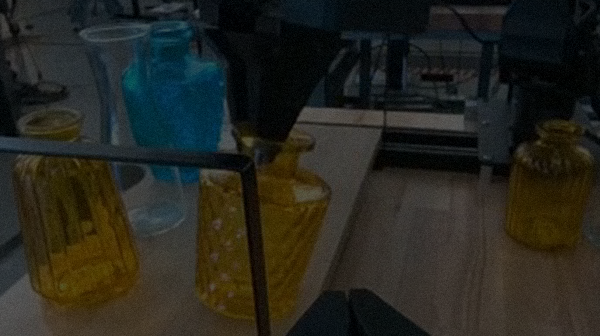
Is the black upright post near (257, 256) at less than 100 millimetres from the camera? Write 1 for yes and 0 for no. 0
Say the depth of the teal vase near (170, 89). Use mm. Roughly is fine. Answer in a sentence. Along the camera's viewing axis, the teal vase near (170, 89) is 460 millimetres out.
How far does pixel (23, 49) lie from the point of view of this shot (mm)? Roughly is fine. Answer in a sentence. From the lens, pixel (23, 49) is about 4650 millimetres away.
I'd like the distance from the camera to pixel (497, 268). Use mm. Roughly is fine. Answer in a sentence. Pixel (497, 268) appears at a camera distance of 439 millimetres.
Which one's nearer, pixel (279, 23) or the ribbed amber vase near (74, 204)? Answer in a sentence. Comparing pixel (279, 23) with the ribbed amber vase near (74, 204), the nearer to the camera is pixel (279, 23).
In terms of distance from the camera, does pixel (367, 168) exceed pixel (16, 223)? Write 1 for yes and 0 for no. 0
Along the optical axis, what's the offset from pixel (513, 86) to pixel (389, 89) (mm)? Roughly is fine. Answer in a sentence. The depth of pixel (389, 89) minus the depth of pixel (513, 86) comes out to 2305 millimetres.
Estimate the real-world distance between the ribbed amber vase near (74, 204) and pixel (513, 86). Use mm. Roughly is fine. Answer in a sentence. Measured in 3D, the distance from the ribbed amber vase near (74, 204) to pixel (513, 86) is 438 millimetres.
